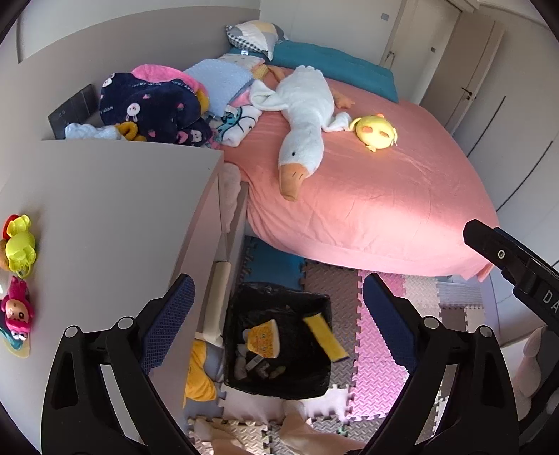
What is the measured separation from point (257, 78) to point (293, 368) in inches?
55.76

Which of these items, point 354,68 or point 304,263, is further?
point 354,68

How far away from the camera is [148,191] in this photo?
220 millimetres

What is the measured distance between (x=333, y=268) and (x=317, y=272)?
0.087 m

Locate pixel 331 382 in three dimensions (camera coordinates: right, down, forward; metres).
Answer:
(0.216, 0.647, 0.734)

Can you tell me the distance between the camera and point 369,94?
4.388ft

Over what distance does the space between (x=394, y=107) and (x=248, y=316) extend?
1683 mm

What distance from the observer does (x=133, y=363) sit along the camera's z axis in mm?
47

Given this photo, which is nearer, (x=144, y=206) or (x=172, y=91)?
(x=144, y=206)

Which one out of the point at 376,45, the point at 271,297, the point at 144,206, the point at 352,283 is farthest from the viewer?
the point at 376,45

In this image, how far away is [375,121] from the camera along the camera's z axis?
2.707 ft

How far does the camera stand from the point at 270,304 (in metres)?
0.807

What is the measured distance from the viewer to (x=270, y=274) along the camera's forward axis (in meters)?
0.986

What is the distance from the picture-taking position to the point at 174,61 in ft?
2.299

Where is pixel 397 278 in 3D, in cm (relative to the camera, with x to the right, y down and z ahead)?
(63.9, 28.0, 105.9)

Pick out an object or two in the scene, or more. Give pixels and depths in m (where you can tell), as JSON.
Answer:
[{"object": "yellow wedge-shaped wrapper", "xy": [263, 339]}, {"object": "yellow strip-shaped wrapper", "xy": [325, 339]}, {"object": "grey cabinet", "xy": [100, 216], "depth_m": 0.190}, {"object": "black-lined trash bin", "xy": [314, 380], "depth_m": 0.576}]

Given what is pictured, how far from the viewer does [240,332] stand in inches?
30.61

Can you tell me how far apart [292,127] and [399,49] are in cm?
373.2
